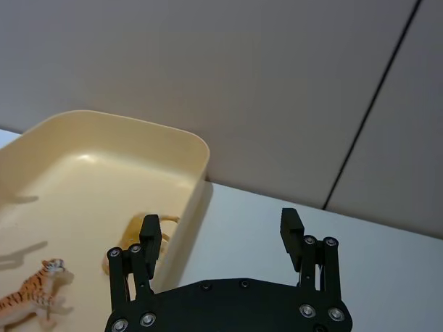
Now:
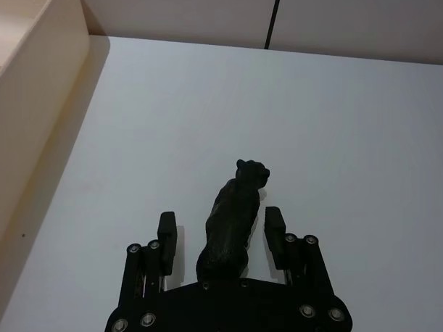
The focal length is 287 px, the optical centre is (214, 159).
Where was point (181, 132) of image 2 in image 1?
[259, 268]
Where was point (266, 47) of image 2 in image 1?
[324, 207]
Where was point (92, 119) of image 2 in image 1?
[198, 246]
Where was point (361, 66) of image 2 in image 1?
[400, 235]
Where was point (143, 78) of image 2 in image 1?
[234, 220]
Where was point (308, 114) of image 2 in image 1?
[355, 271]
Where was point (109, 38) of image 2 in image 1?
[212, 184]
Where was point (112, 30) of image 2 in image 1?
[215, 177]
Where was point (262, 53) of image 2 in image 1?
[320, 212]
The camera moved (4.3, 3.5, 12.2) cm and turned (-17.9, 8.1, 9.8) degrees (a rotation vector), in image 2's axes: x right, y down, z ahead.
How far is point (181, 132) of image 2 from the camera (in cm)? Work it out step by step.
Match in image 1: (259, 268)
Lens distortion: small
Without the rotation = (259, 268) rotated by (17.9, -8.1, -9.8) degrees = (226, 168)
Disparity in x = 226 - 181 = 45 px
Pixels from centre = 226 - 214 = 12 px
Depth = (focal length × move right - pixels from centre × move ahead) / disparity = (287 × 4.3 - 12 × 12.2) / 45 = (1234.1 - 146.4) / 45 = 1087.7 / 45 = 24.2 cm
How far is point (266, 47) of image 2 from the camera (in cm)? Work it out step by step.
Match in image 1: (324, 207)
Lens distortion: small
Without the rotation = (324, 207) rotated by (17.9, -8.1, -9.8) degrees = (279, 101)
Disparity in y = 101 - 47 = 54 px
Pixels from centre = 101 - 159 = -58 px
Depth = (focal length × move down - pixels from centre × move ahead) / disparity = (287 × 3.5 - (-58) × 12.2) / 54 = (1004.5 - (-707.6)) / 54 = 1712.1 / 54 = 31.7 cm
